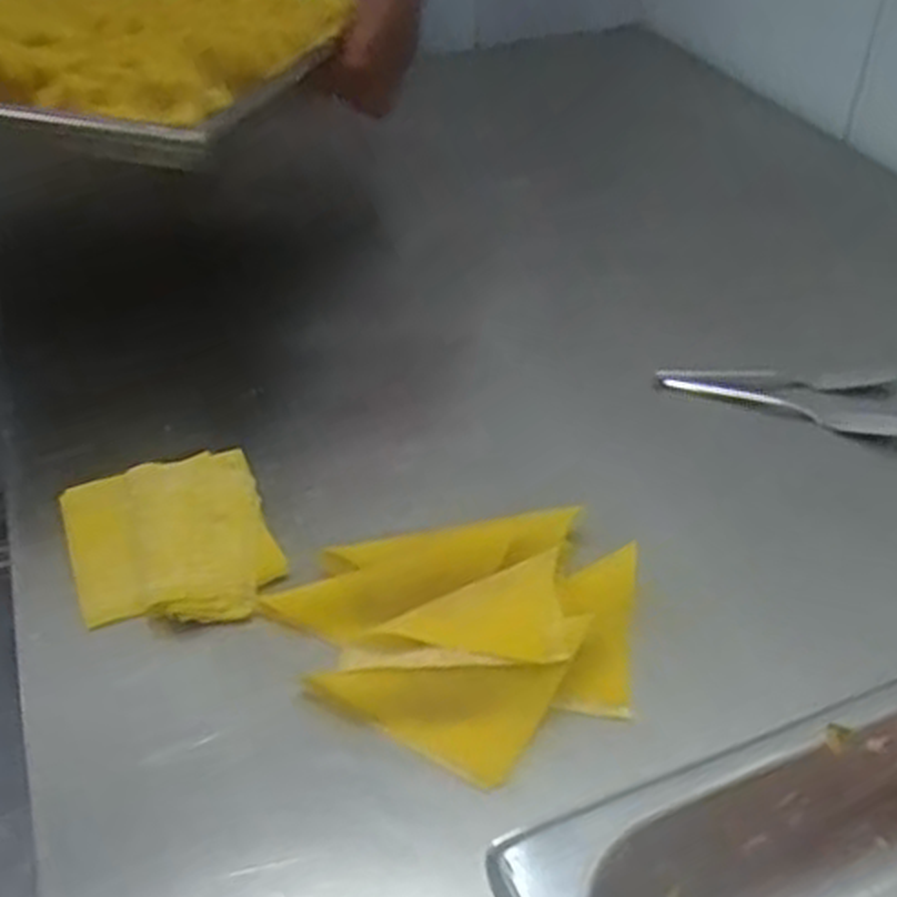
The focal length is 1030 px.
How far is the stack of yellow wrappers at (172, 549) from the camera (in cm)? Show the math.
Edge pixels: (74, 590), (281, 548)
Real size: about 10.3 cm
Size in pixels = sqrt((281 - 74)^2 + (590 - 548)^2) = 211 px
Distance from the camera = focal length * real size / size in pixels = 1030 * 10.3 / 211 = 50.3 cm
